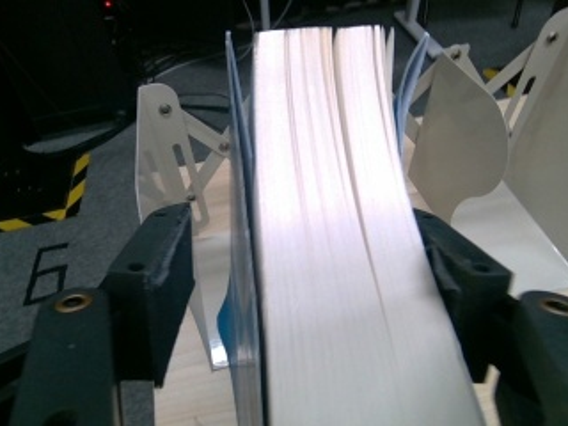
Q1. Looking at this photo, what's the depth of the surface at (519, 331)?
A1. Depth: 6.9 centimetres.

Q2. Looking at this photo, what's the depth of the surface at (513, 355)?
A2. Depth: 7.1 centimetres.

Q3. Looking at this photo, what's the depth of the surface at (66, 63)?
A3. Depth: 136.2 centimetres.

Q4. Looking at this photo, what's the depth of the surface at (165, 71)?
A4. Depth: 186.5 centimetres.

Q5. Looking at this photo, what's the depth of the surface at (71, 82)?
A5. Depth: 141.6 centimetres.

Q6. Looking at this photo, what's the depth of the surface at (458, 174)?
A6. Depth: 31.8 centimetres.

